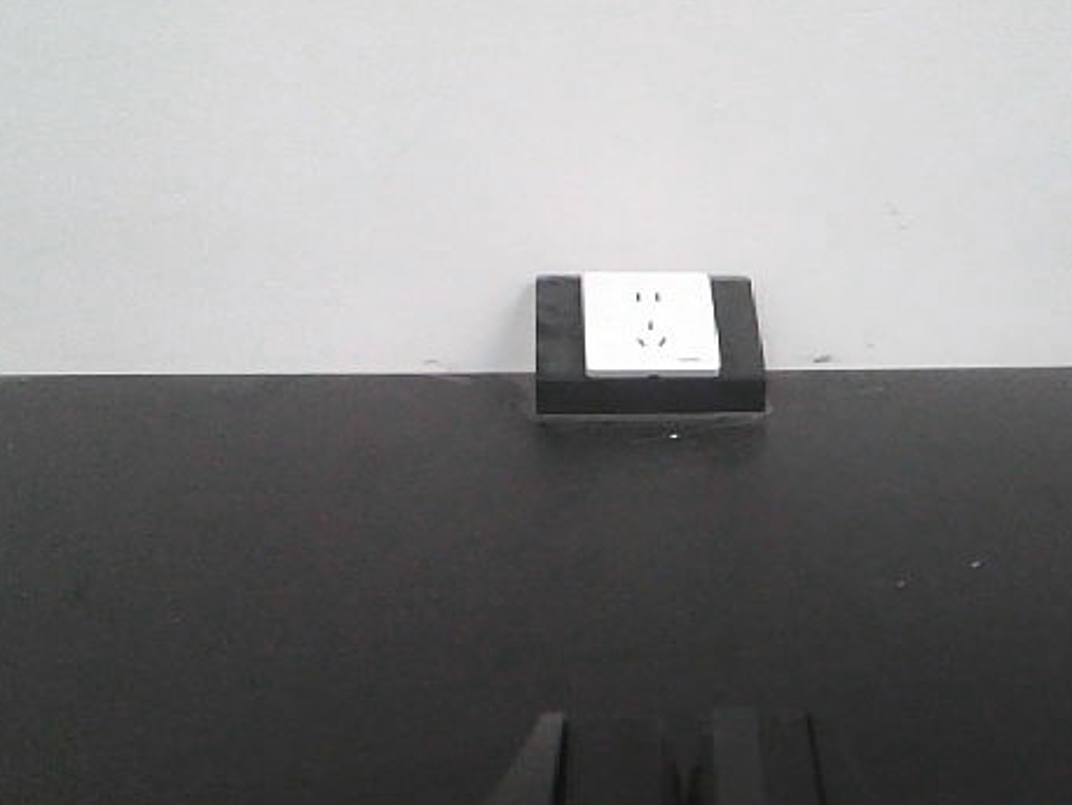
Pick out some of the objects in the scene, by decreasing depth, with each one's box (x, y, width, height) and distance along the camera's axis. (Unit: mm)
1. white power socket: [580, 271, 141, 106], 748 mm
2. black socket mounting box: [536, 274, 229, 143], 726 mm

